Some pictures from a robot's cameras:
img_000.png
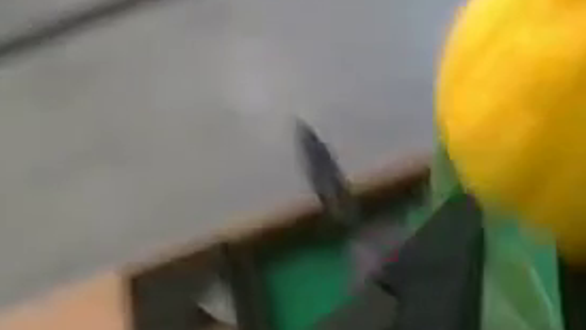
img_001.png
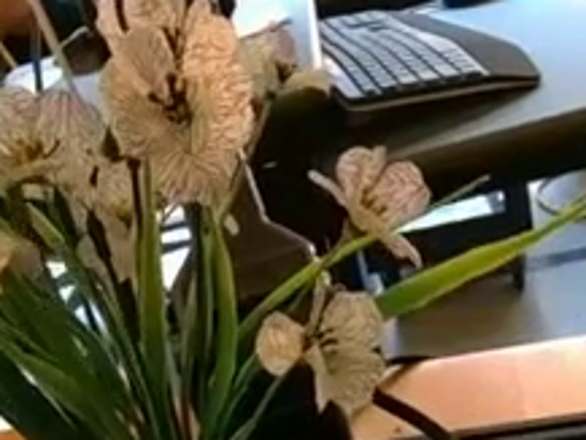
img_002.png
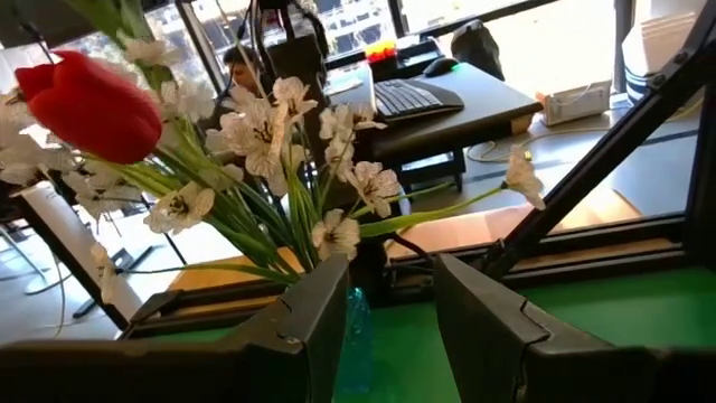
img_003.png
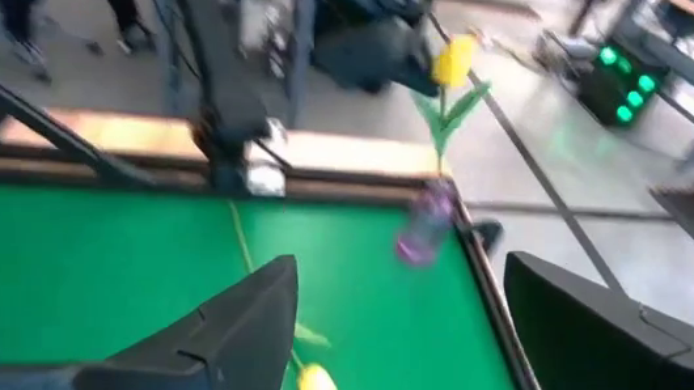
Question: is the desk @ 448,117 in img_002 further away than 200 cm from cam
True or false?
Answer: False

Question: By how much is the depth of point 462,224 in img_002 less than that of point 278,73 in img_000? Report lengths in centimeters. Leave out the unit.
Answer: 103.6

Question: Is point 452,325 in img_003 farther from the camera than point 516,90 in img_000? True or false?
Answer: True

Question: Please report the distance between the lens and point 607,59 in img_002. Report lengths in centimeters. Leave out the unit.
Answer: 294.3

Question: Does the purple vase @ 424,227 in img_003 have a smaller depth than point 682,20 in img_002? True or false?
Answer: True

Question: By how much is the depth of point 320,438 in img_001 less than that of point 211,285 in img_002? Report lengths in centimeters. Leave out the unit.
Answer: 19.5

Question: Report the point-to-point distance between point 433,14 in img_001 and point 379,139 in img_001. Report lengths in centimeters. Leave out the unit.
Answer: 47.8

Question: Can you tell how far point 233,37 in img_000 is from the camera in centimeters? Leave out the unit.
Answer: 169.2

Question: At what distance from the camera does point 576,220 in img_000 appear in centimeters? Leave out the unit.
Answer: 7.8

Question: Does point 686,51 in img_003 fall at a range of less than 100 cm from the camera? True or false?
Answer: False

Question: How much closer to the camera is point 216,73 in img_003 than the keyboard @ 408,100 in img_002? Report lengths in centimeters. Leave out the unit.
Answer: 34.3

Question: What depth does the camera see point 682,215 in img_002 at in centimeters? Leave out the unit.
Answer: 40.8

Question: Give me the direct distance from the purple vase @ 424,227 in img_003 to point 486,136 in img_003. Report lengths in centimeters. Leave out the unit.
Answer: 218.5

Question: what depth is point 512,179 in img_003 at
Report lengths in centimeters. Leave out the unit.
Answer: 231.3

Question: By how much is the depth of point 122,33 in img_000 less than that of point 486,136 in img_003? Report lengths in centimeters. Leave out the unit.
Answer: 79.2

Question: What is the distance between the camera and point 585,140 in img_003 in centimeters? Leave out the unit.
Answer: 279.5

